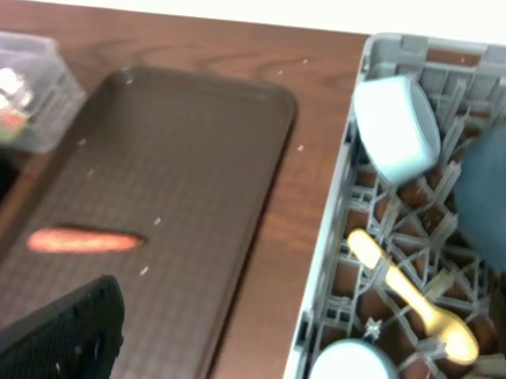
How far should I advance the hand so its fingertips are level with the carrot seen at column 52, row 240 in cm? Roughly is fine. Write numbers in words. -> twenty-eight centimetres
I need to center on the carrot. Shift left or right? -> left
